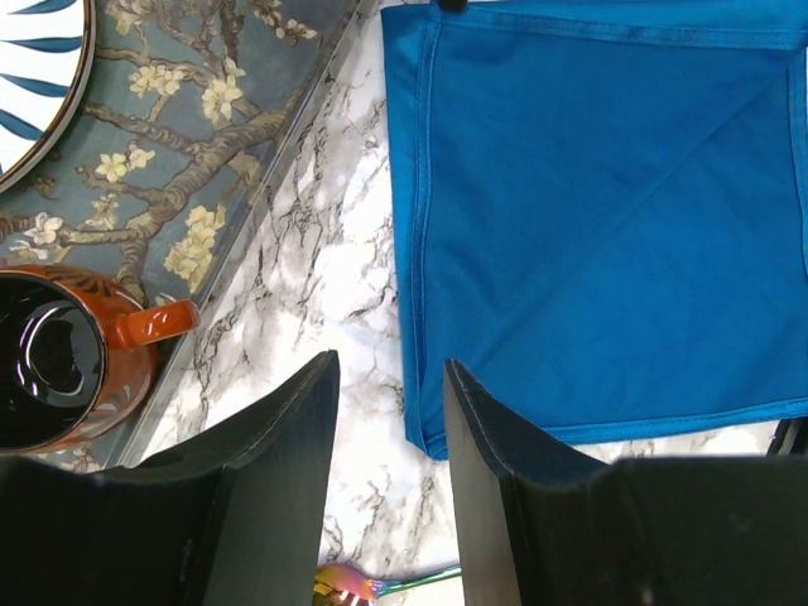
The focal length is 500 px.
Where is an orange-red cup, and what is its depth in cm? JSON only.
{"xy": [77, 337], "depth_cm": 23.4}
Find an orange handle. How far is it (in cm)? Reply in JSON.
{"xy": [153, 325], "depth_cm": 20.0}
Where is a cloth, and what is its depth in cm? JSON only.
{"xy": [599, 160], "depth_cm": 27.2}
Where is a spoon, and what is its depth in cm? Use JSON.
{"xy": [341, 586], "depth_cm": 24.2}
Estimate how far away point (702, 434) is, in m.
0.275
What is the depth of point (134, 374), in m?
0.212
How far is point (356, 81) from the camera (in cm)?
27.0
